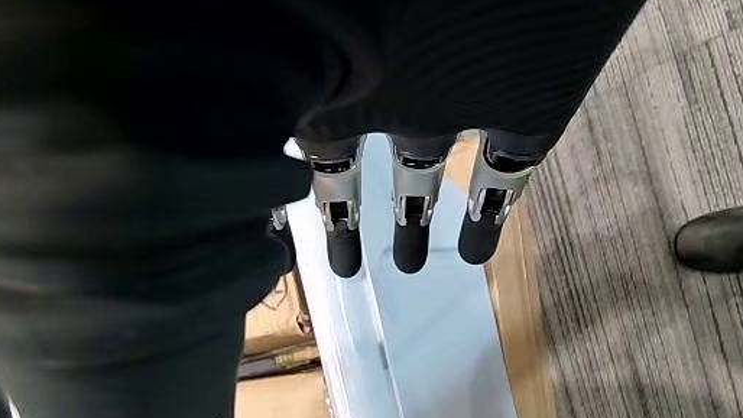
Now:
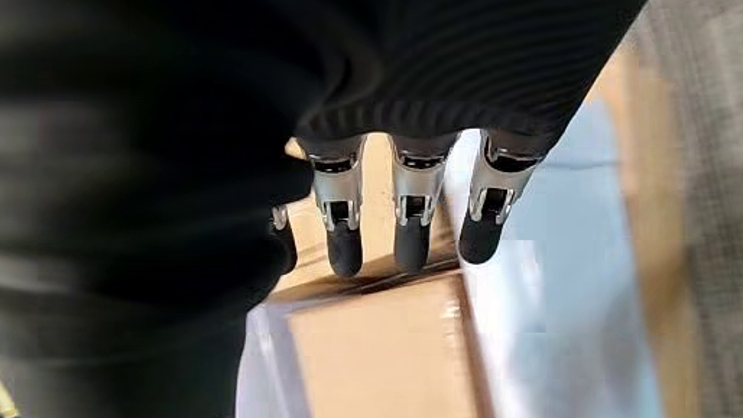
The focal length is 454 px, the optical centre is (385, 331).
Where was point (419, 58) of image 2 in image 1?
on the gripper
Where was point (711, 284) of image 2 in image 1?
[566, 346]
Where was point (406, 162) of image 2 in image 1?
on the gripper
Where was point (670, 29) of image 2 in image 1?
hidden
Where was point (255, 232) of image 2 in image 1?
on the gripper
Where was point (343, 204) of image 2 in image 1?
on the gripper
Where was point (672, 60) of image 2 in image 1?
hidden
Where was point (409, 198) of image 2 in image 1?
on the gripper
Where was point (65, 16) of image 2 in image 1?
on the gripper
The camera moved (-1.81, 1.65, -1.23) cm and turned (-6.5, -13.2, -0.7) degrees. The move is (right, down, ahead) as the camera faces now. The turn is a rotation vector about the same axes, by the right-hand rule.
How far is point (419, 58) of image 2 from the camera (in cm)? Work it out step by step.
Same point in image 1: it moves with the camera, so can't triangulate
Estimated depth ≈ 6.2 cm
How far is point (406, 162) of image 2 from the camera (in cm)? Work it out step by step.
Same point in image 1: it moves with the camera, so can't triangulate
Estimated depth ≈ 13.3 cm
